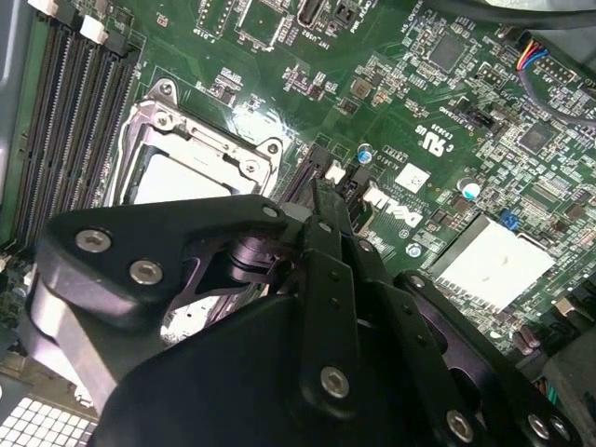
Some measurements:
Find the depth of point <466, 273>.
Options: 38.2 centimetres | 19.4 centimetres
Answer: 19.4 centimetres
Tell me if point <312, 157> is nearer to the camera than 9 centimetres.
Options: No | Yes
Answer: No
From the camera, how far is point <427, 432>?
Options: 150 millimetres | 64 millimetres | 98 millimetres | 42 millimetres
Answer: 64 millimetres
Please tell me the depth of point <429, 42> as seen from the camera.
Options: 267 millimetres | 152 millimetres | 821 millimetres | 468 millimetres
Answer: 152 millimetres
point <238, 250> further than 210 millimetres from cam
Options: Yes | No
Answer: No
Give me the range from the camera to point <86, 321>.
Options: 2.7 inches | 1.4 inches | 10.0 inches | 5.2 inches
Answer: 2.7 inches
